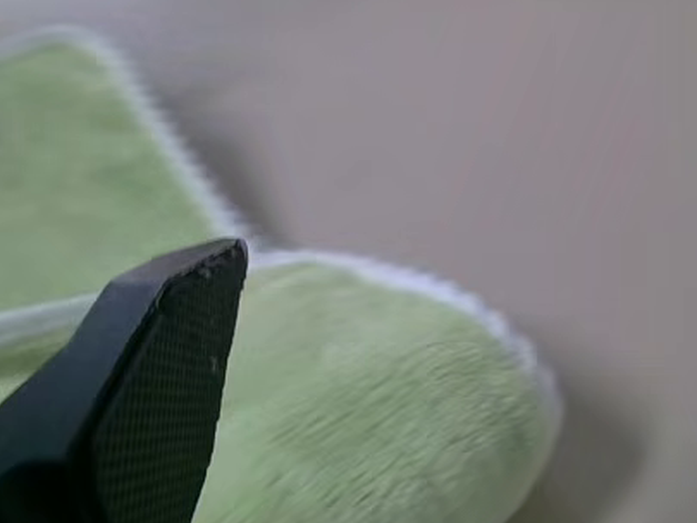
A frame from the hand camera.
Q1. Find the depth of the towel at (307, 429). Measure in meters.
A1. approx. 0.157 m

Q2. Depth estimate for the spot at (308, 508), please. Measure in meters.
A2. approx. 0.143 m

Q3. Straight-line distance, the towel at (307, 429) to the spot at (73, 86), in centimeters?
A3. approx. 25.5 cm

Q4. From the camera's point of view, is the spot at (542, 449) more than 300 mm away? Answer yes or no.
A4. no

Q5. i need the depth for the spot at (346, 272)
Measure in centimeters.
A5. approx. 20.6 cm

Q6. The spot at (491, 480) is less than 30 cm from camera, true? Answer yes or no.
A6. yes

